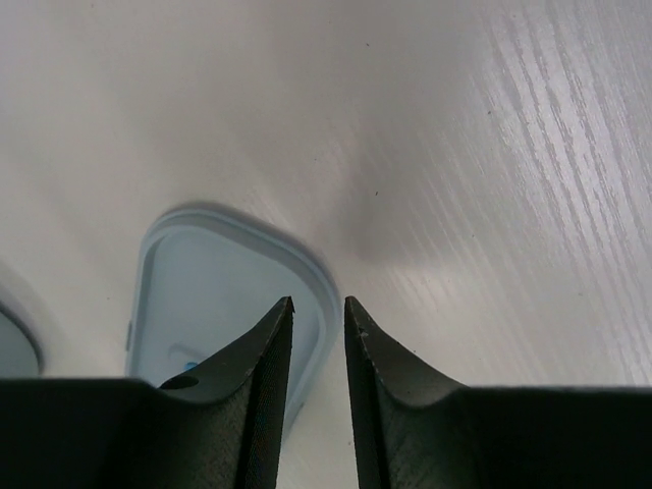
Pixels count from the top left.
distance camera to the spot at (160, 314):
8.2 inches
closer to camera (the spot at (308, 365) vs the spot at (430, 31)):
the spot at (430, 31)
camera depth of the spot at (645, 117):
4.7 inches
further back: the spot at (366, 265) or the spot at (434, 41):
the spot at (366, 265)
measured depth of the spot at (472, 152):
5.4 inches
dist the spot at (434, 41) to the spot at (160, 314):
7.0 inches
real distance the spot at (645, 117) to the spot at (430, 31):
2.8 inches
